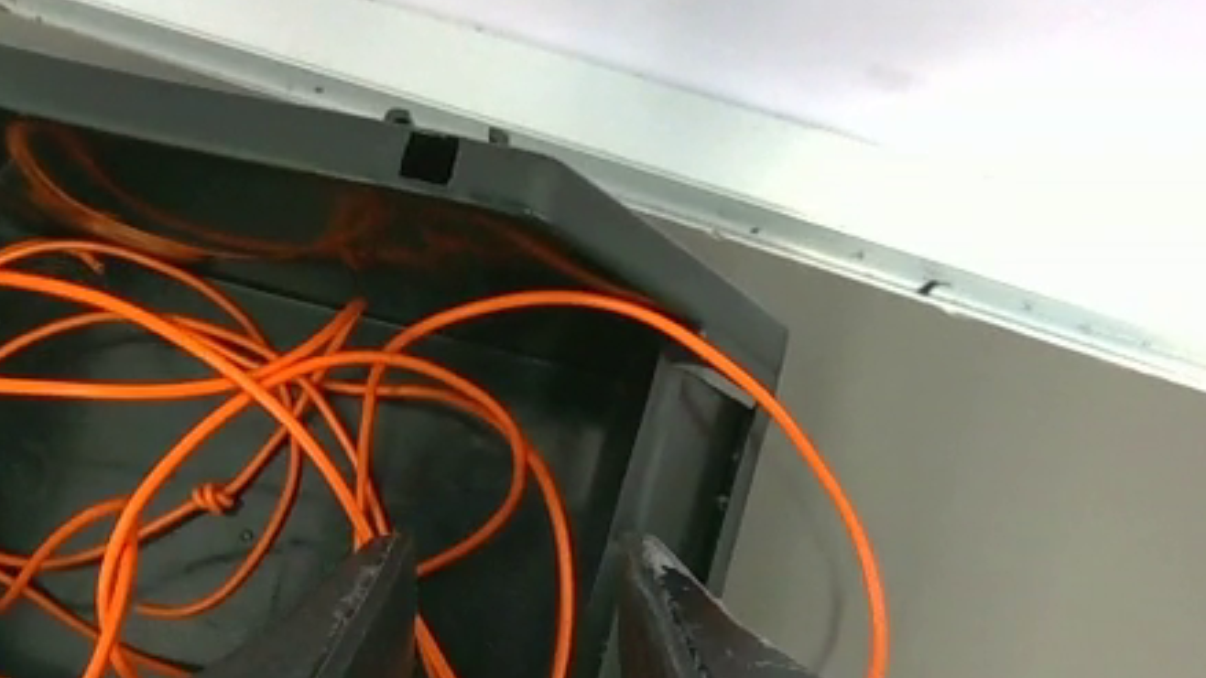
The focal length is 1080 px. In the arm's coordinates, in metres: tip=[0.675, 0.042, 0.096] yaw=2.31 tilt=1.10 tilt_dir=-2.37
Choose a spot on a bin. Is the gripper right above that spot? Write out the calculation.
Bin: pixel (572, 218)
Where the gripper would land: (532, 594)
Gap right in the picture ≈ 0.009 m
Gap up in the picture ≈ 0.045 m
Picture right, in the arm's axes = (cos(yaw), sin(yaw)) = (cos(2.31), sin(2.31)) = (-0.674, 0.739)
Picture up, in the arm's axes = (-sin(yaw), cos(yaw)) = (-0.739, -0.674)
Move = gap right × picture right + gap up × picture up = 0.009 × (-0.674, 0.739) + 0.045 × (-0.739, -0.674) = (-0.039, -0.024) m
Goal = tip + move = (0.675, 0.042) + (-0.039, -0.024) = (0.636, 0.018) m
Length of the move = √((-0.039)² + (-0.024)²) = 0.046 m
Lined up (within 0.02 m)? 0.046 ≥ 0.02, so no
